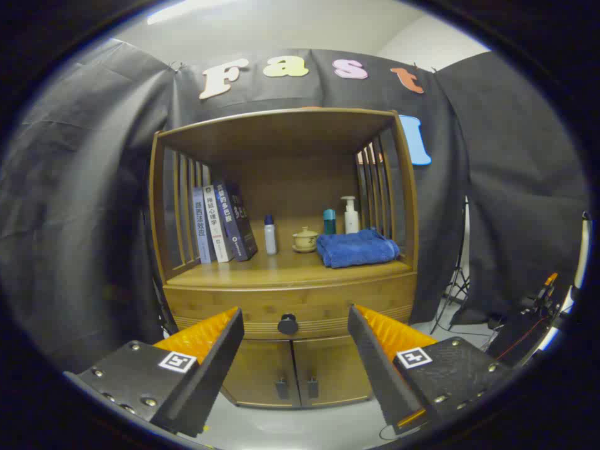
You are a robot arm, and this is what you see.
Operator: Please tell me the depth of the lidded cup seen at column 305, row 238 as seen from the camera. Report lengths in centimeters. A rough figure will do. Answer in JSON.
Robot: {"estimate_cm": 62}
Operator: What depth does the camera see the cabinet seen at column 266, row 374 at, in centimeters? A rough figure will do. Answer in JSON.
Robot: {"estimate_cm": 37}
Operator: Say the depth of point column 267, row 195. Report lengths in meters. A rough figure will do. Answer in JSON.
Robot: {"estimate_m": 0.71}
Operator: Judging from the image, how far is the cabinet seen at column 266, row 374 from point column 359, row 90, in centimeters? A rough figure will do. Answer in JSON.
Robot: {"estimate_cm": 130}
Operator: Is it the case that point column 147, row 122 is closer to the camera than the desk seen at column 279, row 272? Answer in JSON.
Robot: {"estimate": false}
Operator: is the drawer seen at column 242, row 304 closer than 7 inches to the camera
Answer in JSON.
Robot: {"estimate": false}
